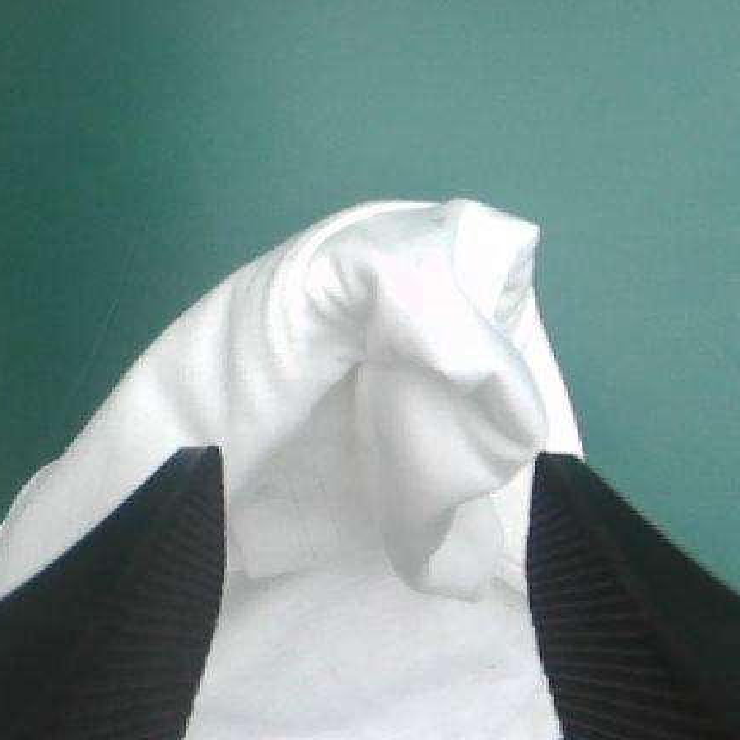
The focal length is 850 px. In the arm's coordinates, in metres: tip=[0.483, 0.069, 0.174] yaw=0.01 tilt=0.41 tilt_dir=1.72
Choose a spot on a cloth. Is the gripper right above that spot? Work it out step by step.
Cloth: pixel (370, 374)
Spot straight below the gripper: (381, 481)
Gap right in the picture ≈ -0.002 m
Gap up in the picture ≈ 0.018 m
Picture right, in the arm's axes = (cos(yaw), sin(yaw)) = (cos(0.01), sin(0.01)) = (1.000, 0.010)
Picture up, in the arm's axes = (-sin(yaw), cos(yaw)) = (-0.010, 1.000)
Move = gap right × picture right + gap up × picture up = -0.002 × (1.000, 0.010) + 0.018 × (-0.010, 1.000) = (-0.002, 0.018) m
New position = tip + move = (0.483, 0.069) + (-0.002, 0.018) = (0.481, 0.087) m
Length of the move = √((-0.002)² + 0.018²) = 0.018 m
Lined up (within 0.02 m)? 0.018 < 0.02, so yes
